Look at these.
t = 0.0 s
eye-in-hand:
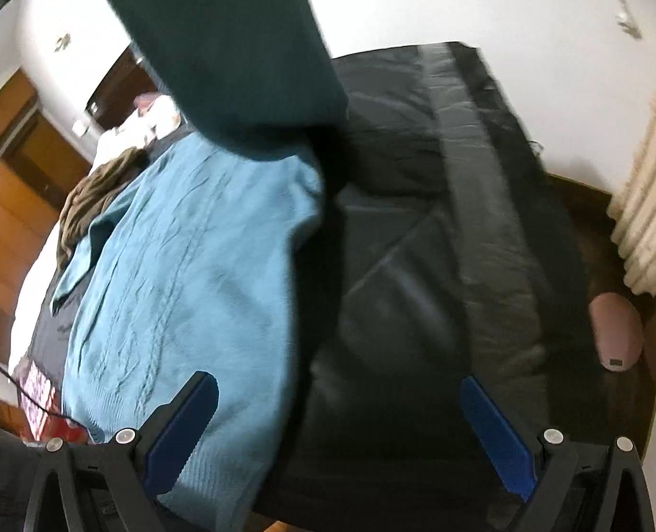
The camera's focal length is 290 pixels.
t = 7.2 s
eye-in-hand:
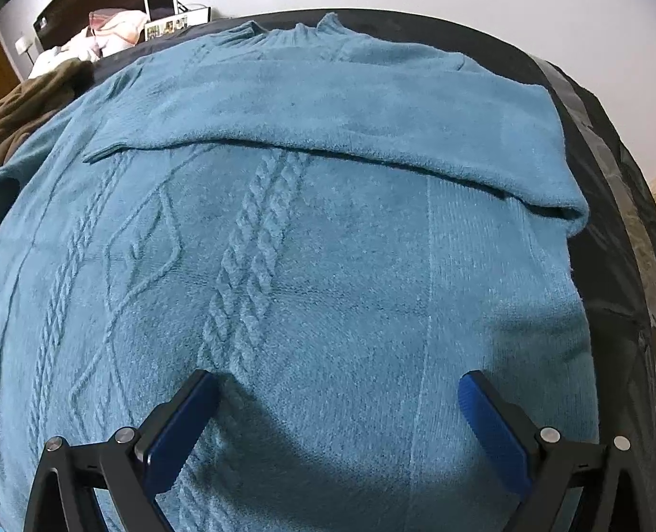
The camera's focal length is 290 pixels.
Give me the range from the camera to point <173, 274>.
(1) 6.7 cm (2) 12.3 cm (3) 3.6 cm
2

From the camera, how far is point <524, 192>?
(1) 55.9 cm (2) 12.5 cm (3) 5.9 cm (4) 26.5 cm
2

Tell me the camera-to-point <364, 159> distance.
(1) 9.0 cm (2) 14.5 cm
2

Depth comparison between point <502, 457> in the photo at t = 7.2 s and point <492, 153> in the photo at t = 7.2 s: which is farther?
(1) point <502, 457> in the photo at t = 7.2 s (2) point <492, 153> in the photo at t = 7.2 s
2

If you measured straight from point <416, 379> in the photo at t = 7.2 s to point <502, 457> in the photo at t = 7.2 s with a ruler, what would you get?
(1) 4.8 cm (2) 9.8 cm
1

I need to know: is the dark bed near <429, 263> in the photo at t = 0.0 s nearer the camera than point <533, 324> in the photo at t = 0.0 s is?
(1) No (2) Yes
1

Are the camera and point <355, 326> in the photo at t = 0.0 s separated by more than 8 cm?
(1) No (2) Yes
2

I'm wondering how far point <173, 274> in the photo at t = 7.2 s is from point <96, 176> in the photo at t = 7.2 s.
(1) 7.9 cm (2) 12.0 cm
2

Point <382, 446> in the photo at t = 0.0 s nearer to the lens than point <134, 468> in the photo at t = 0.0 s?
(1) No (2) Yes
1

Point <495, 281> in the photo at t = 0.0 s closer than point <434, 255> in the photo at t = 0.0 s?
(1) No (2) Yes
2

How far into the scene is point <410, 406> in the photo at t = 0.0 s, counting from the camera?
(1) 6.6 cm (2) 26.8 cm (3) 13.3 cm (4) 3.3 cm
3

